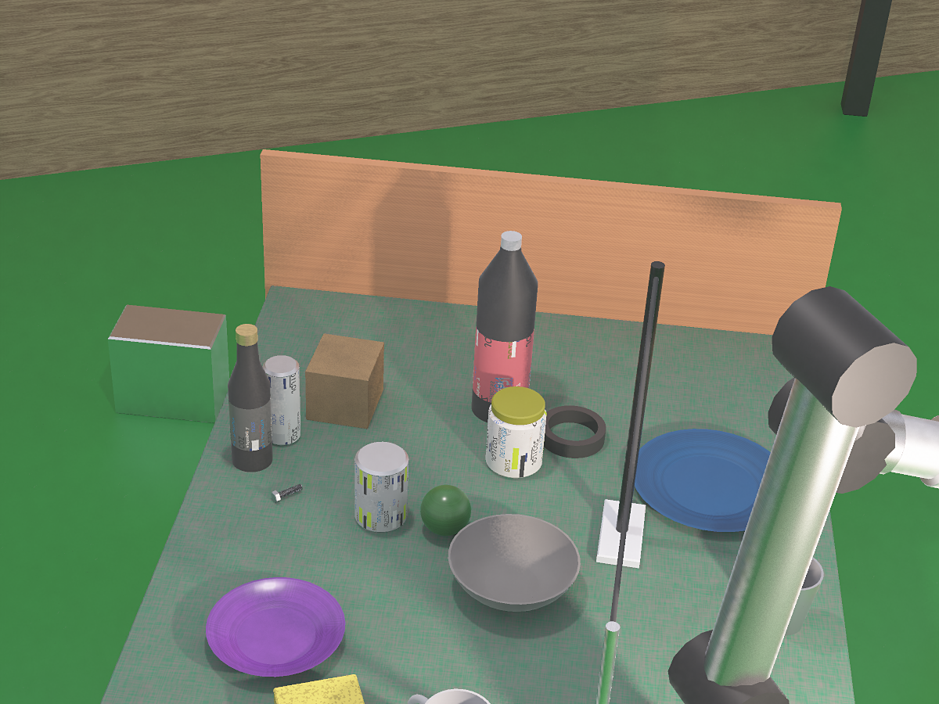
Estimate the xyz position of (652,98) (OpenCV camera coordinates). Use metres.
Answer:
(0.572, -0.794, 4.789)

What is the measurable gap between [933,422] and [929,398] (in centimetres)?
196.4

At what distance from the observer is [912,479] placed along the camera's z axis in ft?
10.871

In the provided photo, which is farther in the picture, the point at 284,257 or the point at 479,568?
the point at 284,257

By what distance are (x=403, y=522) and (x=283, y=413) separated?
0.255 metres

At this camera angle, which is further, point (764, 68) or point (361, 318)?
point (764, 68)

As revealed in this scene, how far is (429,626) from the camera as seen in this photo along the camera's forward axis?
78.58 inches

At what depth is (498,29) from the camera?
447.1cm

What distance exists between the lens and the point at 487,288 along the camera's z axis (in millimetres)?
2236

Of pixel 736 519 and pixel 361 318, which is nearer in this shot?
pixel 736 519

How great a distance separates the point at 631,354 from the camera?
8.303 feet

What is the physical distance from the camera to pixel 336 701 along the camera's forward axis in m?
1.839

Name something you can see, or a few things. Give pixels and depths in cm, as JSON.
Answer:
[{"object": "ball", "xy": [445, 510], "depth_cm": 209.8}]

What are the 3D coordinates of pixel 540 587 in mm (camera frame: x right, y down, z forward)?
(95, 317, 2061)

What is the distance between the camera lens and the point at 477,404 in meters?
2.358

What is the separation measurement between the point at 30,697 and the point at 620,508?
1206mm

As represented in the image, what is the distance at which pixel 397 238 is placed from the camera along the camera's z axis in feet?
8.439

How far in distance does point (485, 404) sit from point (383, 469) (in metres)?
0.308
